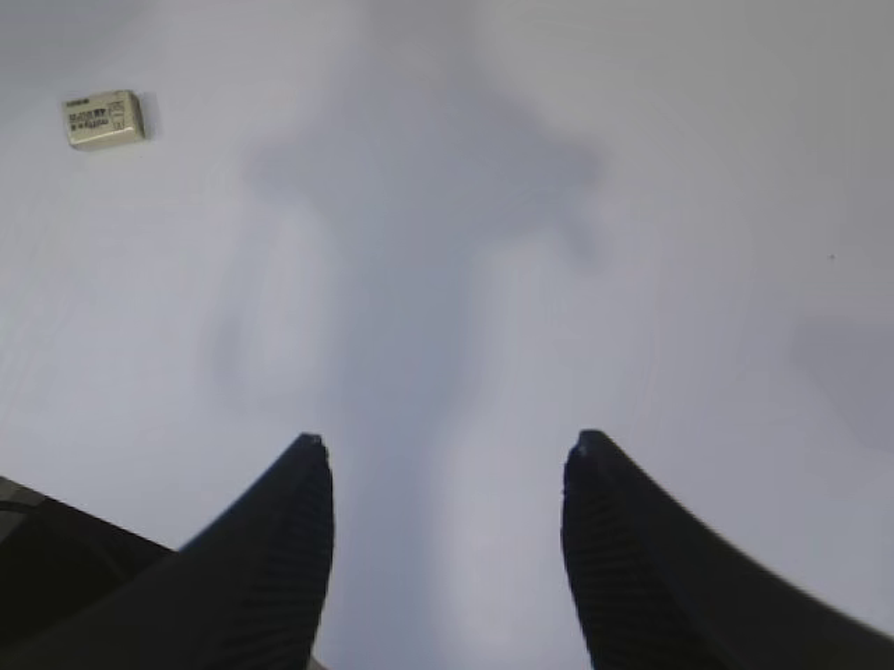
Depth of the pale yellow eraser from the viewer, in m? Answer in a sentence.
It's roughly 0.326 m from the lens.
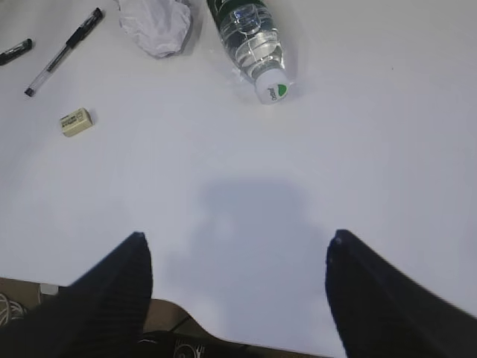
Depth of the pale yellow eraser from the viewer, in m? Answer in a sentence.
It's roughly 0.419 m from the lens.
